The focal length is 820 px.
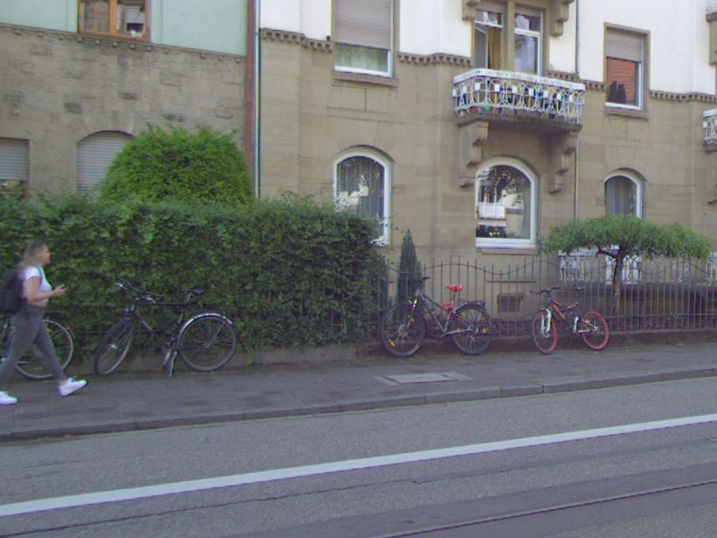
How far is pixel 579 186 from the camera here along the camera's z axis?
20.4 meters

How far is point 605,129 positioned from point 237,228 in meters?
12.9

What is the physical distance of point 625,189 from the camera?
21.7 metres

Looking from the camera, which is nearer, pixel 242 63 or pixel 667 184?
pixel 242 63

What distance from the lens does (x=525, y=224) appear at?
1959 cm

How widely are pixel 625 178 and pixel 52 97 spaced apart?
558 inches

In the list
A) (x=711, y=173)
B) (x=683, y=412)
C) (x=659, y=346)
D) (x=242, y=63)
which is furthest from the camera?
(x=711, y=173)

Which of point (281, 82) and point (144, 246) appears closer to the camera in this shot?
point (144, 246)

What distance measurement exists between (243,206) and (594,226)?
24.8ft

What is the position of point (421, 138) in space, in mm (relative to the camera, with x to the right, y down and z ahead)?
(1460, -2846, 18556)

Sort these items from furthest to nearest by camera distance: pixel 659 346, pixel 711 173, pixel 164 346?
pixel 711 173 > pixel 659 346 > pixel 164 346

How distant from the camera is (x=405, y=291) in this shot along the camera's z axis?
11798 mm

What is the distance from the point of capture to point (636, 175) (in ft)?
69.9

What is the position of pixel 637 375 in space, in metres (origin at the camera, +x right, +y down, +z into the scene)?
(3.65, 1.34, 10.37)

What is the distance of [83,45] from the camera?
15.9 m

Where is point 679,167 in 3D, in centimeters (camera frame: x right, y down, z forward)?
(875, -265, 2141)

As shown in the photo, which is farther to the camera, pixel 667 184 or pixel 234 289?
pixel 667 184

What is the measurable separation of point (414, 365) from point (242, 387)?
2.44 metres

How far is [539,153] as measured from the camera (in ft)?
63.8

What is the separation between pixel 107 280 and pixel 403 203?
9266 mm

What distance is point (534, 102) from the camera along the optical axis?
18.1 m

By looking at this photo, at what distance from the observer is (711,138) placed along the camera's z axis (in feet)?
68.8

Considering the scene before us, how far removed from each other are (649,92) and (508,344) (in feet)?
38.5
